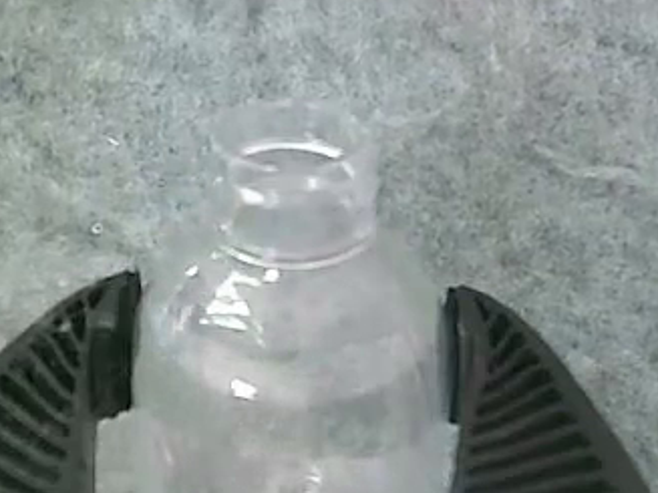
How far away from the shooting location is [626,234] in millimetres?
221

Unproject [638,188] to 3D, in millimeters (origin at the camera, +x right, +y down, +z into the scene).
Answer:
(74, -14, 222)

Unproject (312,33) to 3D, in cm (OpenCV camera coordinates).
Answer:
(-0.4, -5.3, 22.2)

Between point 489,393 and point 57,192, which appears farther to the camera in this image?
point 57,192

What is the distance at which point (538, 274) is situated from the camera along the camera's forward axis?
220 mm

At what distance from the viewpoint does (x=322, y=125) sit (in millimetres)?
219

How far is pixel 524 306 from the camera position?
0.220 meters

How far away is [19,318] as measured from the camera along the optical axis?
0.218 m

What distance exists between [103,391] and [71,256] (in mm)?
106

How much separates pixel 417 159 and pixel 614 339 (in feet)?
0.204

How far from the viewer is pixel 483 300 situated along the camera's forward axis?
0.132 metres

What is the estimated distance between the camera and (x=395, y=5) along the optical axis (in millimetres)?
223

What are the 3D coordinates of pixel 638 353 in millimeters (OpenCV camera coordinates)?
(72, 25, 220)

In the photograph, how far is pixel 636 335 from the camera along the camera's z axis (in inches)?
8.66

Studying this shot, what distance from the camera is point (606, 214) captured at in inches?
8.71

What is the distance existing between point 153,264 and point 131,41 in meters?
0.056

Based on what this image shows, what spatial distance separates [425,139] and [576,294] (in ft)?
0.167

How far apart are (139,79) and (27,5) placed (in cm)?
3.5

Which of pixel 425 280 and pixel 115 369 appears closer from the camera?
pixel 115 369

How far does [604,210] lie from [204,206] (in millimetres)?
96
